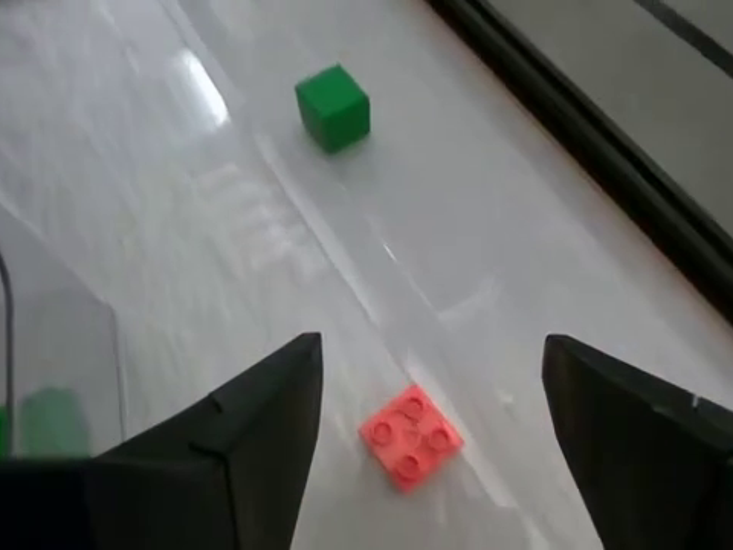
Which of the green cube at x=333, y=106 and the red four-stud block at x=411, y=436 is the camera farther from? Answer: green cube
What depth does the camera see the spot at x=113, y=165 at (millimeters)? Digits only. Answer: 292
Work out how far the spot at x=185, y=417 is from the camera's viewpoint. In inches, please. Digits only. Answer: 2.7
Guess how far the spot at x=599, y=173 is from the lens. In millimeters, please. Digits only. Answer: 270
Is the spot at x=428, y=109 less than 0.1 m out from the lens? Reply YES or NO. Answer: NO
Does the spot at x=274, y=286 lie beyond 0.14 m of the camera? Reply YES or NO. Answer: YES
